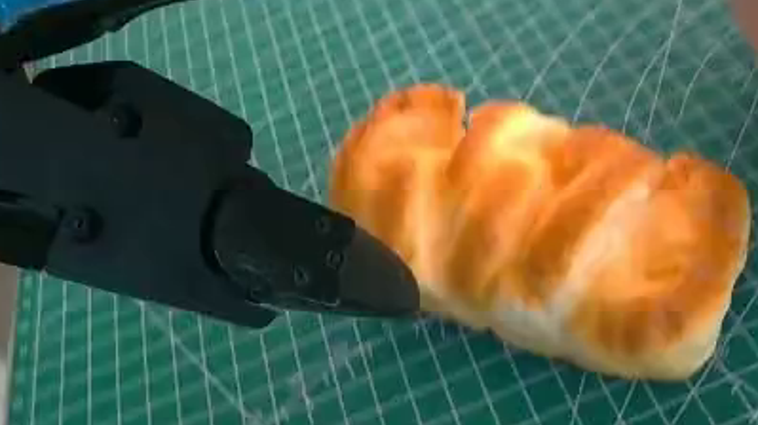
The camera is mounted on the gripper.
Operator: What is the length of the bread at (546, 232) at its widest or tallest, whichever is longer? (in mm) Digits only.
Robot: 106
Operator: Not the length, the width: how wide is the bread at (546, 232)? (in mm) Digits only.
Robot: 60
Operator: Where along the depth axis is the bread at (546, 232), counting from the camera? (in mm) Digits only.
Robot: 179
